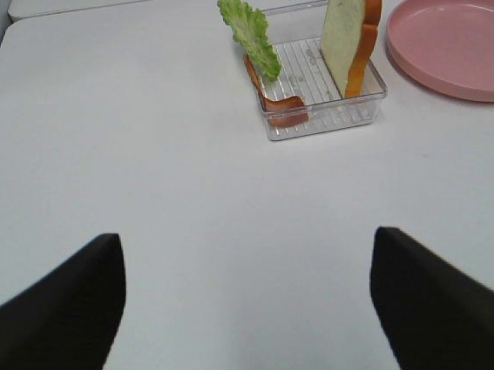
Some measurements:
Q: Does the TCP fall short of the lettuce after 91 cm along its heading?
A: no
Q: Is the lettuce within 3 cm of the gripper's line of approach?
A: yes
